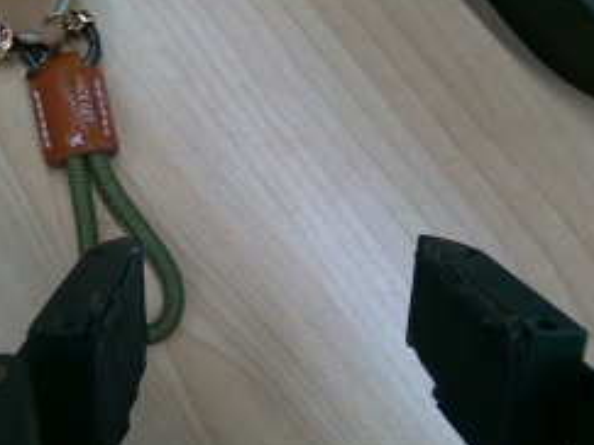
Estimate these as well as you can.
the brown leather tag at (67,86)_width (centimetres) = 2.5
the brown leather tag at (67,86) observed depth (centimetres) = 17.7
